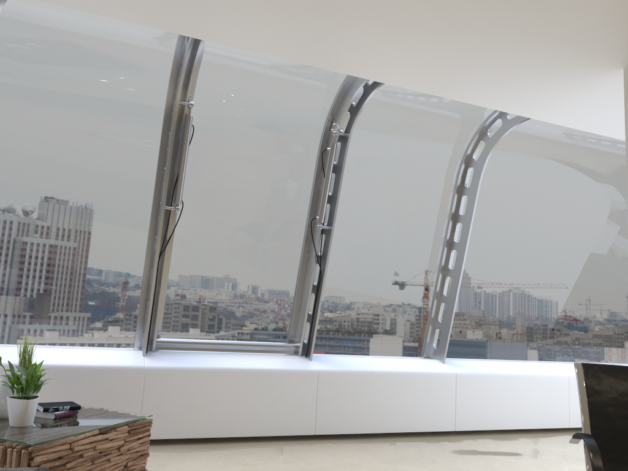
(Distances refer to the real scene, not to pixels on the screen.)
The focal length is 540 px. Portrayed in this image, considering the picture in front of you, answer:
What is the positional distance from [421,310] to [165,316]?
2.71m

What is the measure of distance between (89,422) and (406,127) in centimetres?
380

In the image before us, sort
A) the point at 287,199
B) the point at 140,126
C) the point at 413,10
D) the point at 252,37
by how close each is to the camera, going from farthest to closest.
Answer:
the point at 287,199, the point at 140,126, the point at 252,37, the point at 413,10

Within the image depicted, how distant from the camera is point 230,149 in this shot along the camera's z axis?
4.94 metres

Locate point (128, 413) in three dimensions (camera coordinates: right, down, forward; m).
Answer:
(-1.22, 1.17, 3.57)

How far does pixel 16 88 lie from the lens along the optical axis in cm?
427

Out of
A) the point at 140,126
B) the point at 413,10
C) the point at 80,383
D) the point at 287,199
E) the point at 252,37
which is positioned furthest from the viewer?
the point at 287,199

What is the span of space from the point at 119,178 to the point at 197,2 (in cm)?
196

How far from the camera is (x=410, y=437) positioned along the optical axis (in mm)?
5335

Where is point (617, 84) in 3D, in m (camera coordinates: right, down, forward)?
(2.19, -1.09, 3.92)

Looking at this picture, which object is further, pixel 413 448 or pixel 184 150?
pixel 413 448

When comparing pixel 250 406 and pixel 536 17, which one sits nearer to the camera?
pixel 536 17

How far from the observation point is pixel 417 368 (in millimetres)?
5526

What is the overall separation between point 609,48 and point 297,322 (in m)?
3.48

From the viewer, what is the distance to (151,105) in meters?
4.62

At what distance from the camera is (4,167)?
4344 mm

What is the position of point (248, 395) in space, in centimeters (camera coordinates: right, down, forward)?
(-58, 140, 476)

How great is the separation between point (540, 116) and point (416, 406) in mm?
2953

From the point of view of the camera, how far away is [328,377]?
506 cm

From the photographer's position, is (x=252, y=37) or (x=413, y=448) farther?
(x=413, y=448)

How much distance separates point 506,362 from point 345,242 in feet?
7.99

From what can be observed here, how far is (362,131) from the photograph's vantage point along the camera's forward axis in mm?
5286

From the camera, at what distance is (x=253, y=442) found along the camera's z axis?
4757 millimetres
